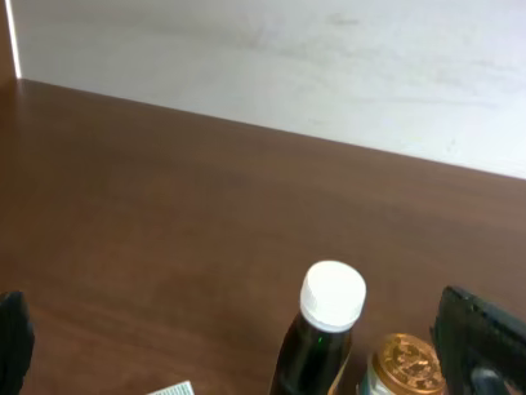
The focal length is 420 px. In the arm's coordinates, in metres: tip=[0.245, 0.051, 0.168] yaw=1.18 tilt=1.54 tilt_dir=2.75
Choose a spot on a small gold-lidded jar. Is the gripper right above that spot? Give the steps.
Small gold-lidded jar: pixel (404, 373)
Where the gripper would land: below the image
Offset right in the image ≈ 0.109 m
Offset up in the image ≈ 0.082 m
Image right, in the arm's axes = (cos(yaw), sin(yaw)) = (cos(1.18), sin(1.18)) = (0.381, 0.925)
Image up, in the arm's axes = (-sin(yaw), cos(yaw)) = (-0.925, 0.381)
Move = offset right × image right + offset up × image up = 0.109 × (0.381, 0.925) + 0.082 × (-0.925, 0.381) = (-0.034, 0.132) m
Target = tip + move = (0.245, 0.051) + (-0.034, 0.132) = (0.211, 0.183) m
Distance to move = √((-0.034)² + 0.132²) = 0.136 m
Lined up (within 0.02 m)? 0.136 ≥ 0.02, so no
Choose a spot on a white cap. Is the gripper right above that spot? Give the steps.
White cap: pixel (331, 300)
Where the gripper would land: below the image
Offset right in the image ≈ 0.055 m
Offset up in the image ≈ 0.078 m
Image right, in the arm's axes = (cos(yaw), sin(yaw)) = (cos(1.18), sin(1.18)) = (0.381, 0.925)
Image up, in the arm's axes = (-sin(yaw), cos(yaw)) = (-0.925, 0.381)
Move = offset right × image right + offset up × image up = 0.055 × (0.381, 0.925) + 0.078 × (-0.925, 0.381) = (-0.051, 0.081) m
Target = tip + move = (0.245, 0.051) + (-0.051, 0.081) = (0.194, 0.132) m
Distance to move = √((-0.051)² + 0.081²) = 0.096 m
Lined up (within 0.02 m)? 0.096 ≥ 0.02, so no
